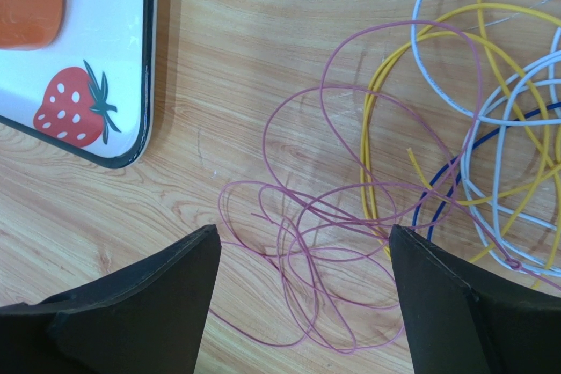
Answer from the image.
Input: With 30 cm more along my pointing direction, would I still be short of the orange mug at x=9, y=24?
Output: No
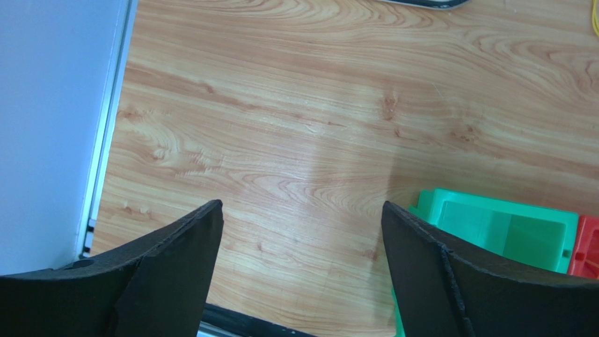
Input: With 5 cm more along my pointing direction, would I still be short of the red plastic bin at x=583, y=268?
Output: No
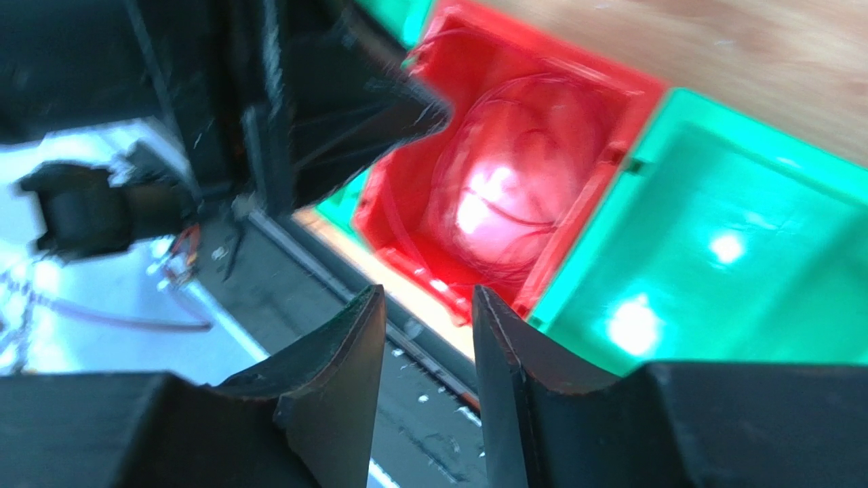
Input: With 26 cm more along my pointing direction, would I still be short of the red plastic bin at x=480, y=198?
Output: No
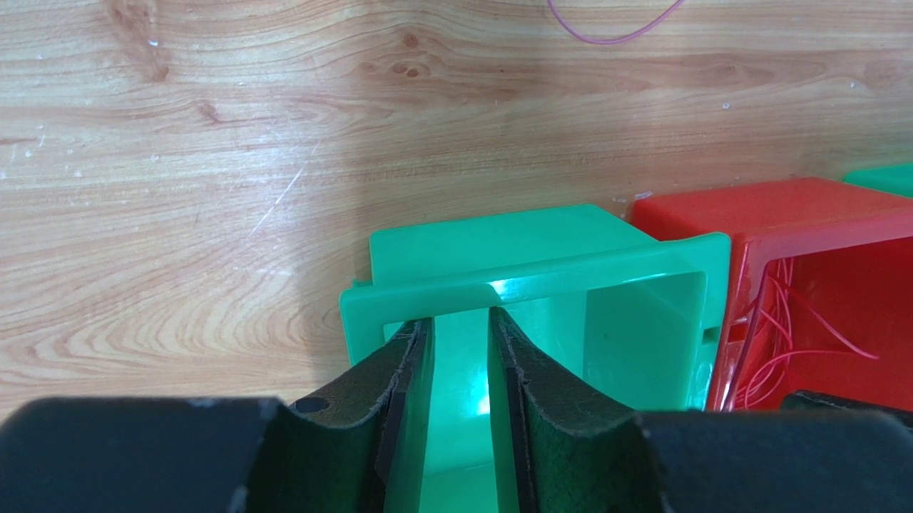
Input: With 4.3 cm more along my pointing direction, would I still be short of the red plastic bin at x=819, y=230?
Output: No
